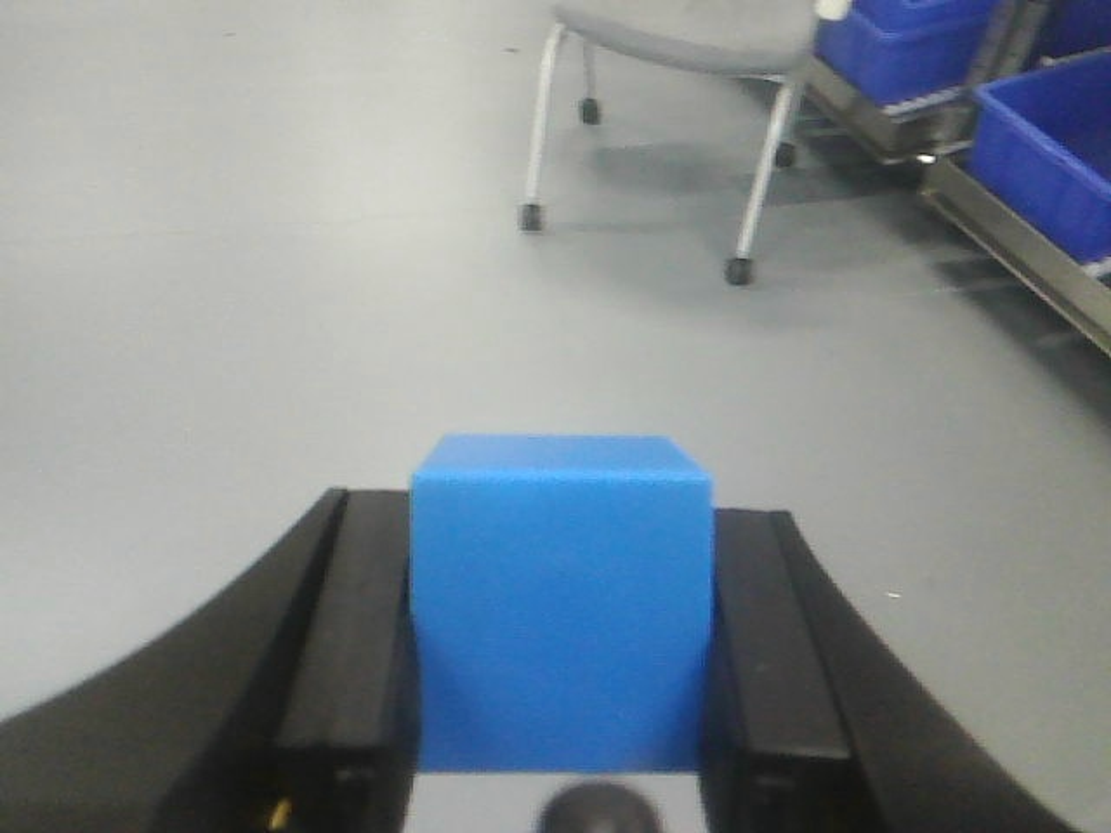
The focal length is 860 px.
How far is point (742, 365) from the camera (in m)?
1.57
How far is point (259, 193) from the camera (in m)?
1.83
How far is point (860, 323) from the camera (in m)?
1.68
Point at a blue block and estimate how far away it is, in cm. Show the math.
Pixel: (565, 547)
Edge pixels: (412, 603), (710, 603)
Size in the image = 710 - 412 = 298 px
Real size ≈ 4.1 cm
Distance from the camera = focal length · real size / size in the image = 860 · 4.1 / 298 = 11.8 cm
